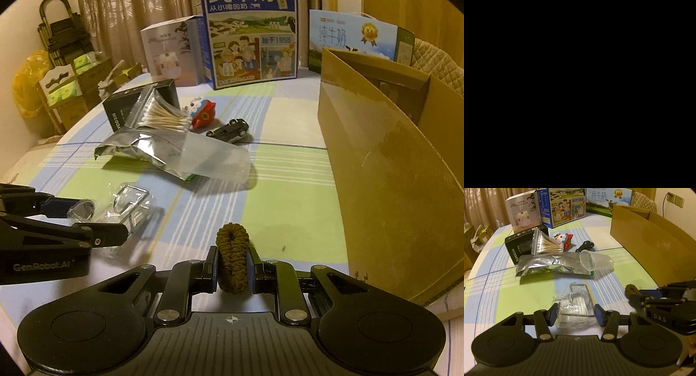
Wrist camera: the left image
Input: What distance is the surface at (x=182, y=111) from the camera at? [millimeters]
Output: Somewhere near 321 millimeters.
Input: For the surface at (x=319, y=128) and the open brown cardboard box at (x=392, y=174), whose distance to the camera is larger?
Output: The surface at (x=319, y=128) sits farther back.
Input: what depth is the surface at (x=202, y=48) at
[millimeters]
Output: About 438 millimeters.
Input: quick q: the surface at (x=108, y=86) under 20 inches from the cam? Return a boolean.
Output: False
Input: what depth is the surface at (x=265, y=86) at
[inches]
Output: Approximately 18.3 inches.
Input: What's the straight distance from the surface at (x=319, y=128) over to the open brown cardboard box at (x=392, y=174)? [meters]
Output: roughly 0.248 meters
